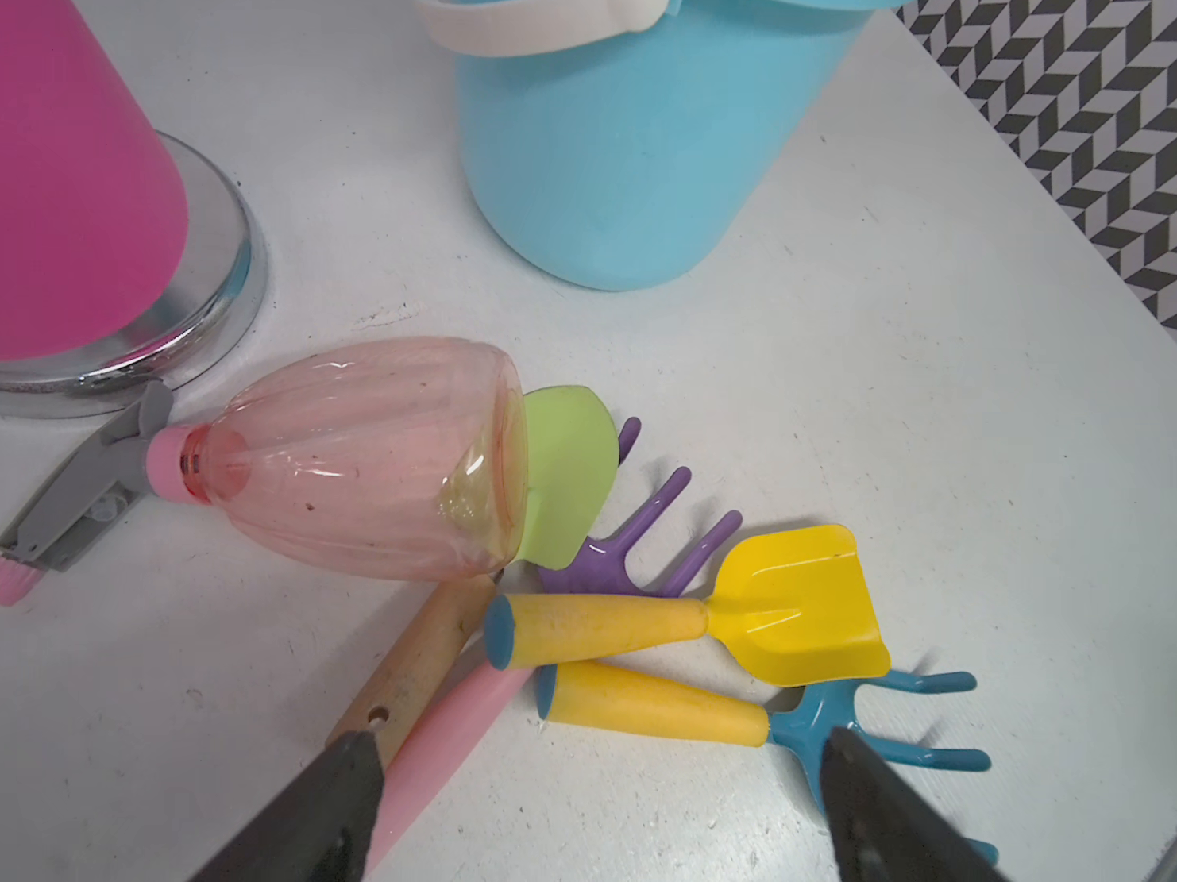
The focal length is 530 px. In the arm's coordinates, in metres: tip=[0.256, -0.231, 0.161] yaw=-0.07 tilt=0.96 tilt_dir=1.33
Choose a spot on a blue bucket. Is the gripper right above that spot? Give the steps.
Blue bucket: at (649, 50)
Going straight down, the gripper lands at: (479, 722)
Error right in the image ≈ 0.032 m
Error up in the image ≈ 0.195 m
Image right, in the arm's axes = (cos(yaw), sin(yaw)) = (cos(-0.07), sin(-0.07)) = (0.998, -0.070)
Image up, in the arm's axes = (-sin(yaw), cos(yaw)) = (0.070, 0.998)
Move = error right × image right + error up × image up = 0.032 × (0.998, -0.070) + 0.195 × (0.070, 0.998) = (0.046, 0.192) m
New position = tip + move = (0.256, -0.231) + (0.046, 0.192) = (0.302, -0.039) m
Distance to move = √(0.046² + 0.192²) = 0.197 m
Lined up (within 0.02 m)? 0.197 ≥ 0.02, so no
